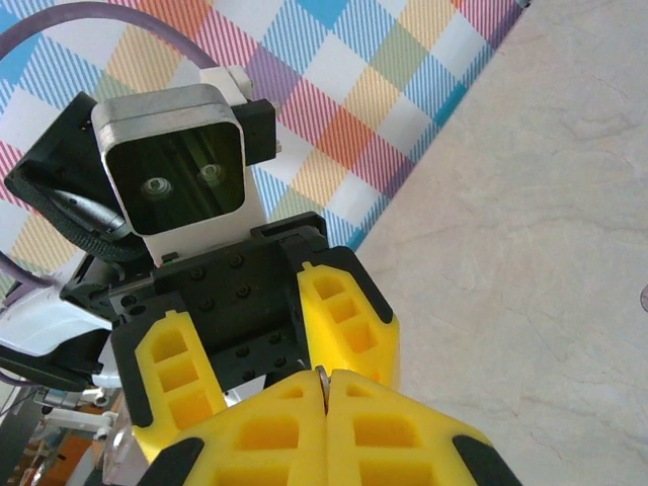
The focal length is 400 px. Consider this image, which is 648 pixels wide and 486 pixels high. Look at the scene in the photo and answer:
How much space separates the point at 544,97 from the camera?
54.8 centimetres

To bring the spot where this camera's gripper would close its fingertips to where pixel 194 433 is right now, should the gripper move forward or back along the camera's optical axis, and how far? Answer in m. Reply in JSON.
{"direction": "back", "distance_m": 0.028}

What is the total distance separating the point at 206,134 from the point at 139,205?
0.117 feet

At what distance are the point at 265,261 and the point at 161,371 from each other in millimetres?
62

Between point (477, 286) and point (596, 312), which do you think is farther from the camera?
point (477, 286)

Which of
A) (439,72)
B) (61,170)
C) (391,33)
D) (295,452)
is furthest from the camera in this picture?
(439,72)

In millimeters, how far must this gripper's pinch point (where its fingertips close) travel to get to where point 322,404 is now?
19

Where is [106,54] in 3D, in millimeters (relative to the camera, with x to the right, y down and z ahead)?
(-323, -289, 599)

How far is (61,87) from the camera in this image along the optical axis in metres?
0.599

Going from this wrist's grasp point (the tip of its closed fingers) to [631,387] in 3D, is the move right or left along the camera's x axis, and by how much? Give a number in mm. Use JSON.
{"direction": "right", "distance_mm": 253}

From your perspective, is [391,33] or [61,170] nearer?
[61,170]

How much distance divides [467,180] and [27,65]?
671mm

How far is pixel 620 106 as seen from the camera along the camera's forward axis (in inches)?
17.55

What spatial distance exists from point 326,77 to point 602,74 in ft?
1.341

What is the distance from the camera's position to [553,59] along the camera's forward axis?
568 millimetres

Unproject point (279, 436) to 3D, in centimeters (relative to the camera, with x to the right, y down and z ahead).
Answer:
(-0.7, 3.5, 7.2)

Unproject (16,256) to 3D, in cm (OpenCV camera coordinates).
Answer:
(-51.0, 2.1, 66.4)

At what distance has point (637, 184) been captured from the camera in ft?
1.280

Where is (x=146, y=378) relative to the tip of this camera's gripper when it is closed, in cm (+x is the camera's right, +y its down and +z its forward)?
(-5.4, 0.6, 2.8)

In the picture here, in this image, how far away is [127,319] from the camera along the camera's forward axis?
0.492 ft

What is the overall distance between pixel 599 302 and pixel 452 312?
0.556 ft

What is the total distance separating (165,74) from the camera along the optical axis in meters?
0.631

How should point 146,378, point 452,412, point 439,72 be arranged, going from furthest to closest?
point 439,72 → point 452,412 → point 146,378

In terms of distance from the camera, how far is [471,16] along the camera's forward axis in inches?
28.85

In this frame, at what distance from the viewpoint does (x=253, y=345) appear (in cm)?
18.0

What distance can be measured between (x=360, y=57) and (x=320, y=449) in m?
0.743

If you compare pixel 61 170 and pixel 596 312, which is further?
pixel 596 312
